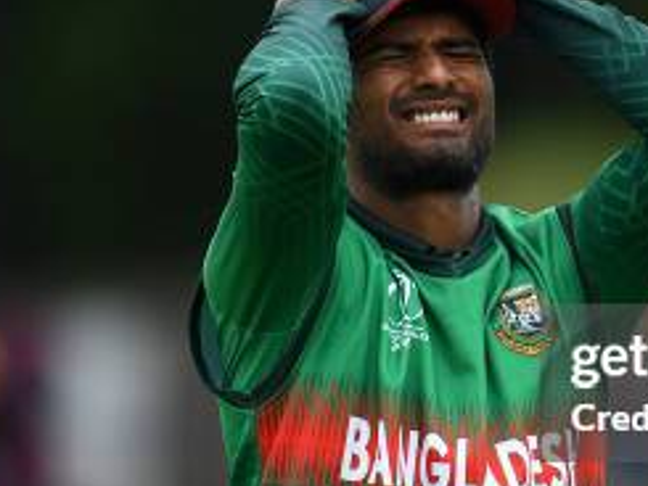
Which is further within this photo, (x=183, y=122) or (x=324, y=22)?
(x=183, y=122)

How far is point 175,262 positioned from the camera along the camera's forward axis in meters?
47.4

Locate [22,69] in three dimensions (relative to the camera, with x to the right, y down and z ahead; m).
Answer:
(-2.00, -1.15, 48.39)

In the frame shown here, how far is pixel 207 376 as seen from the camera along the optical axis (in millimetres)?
11683

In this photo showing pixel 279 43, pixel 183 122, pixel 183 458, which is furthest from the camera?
pixel 183 122

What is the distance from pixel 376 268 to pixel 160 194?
3681cm

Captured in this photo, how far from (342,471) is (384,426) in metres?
0.11

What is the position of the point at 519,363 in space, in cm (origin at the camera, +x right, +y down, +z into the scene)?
(32, 19, 1183)

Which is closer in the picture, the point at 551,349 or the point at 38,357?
the point at 551,349

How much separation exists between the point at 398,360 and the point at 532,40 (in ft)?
3.31

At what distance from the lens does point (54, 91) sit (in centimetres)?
4845

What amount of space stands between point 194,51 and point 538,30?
35126 mm

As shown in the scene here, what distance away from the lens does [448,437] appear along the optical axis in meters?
11.5

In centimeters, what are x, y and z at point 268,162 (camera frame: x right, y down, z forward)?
(-8, -12, 1113)

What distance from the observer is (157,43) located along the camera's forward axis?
156 feet

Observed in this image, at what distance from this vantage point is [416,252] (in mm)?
11890

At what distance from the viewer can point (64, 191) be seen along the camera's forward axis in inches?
1927

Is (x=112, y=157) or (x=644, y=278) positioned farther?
(x=112, y=157)

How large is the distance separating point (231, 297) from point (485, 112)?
2.08ft

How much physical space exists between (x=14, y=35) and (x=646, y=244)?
3614 cm

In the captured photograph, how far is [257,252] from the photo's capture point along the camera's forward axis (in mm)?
11306

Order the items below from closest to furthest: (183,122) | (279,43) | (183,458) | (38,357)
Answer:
(279,43), (38,357), (183,458), (183,122)

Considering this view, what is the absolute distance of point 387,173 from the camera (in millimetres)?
11866
